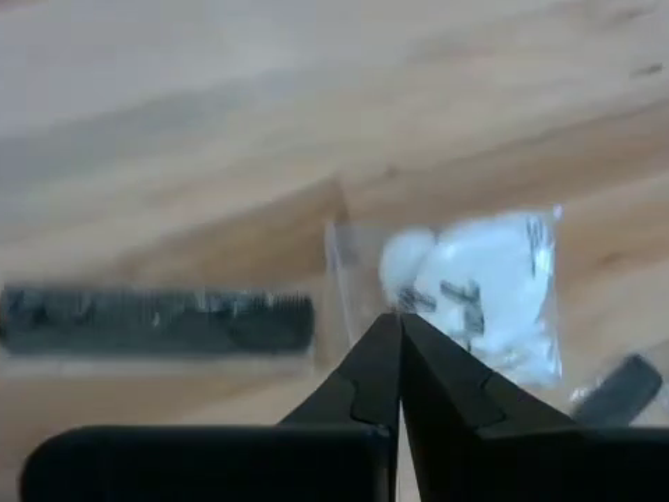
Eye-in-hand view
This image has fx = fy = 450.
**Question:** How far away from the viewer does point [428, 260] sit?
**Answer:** Point [428, 260] sits about 7.3 inches away.

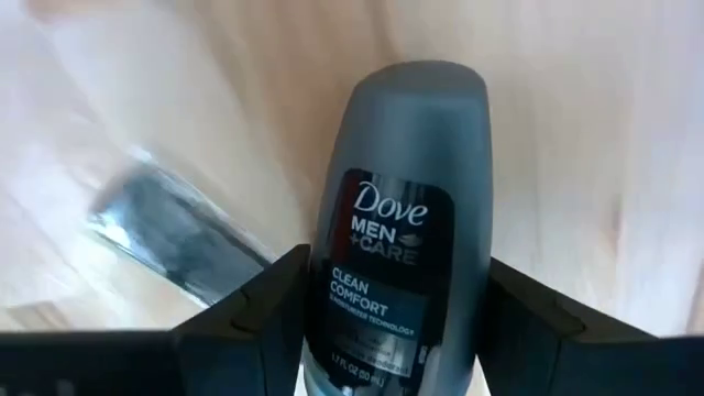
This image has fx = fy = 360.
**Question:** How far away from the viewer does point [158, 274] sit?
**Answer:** Point [158, 274] sits about 4.8 inches away.

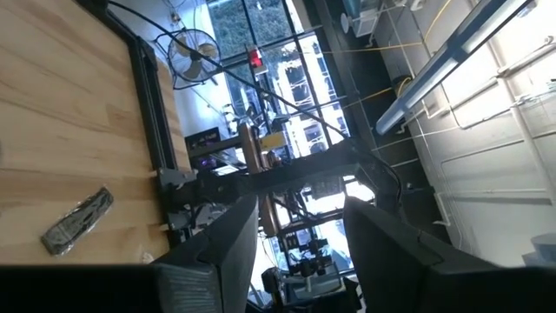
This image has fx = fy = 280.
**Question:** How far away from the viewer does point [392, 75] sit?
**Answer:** Point [392, 75] sits about 184.9 inches away.

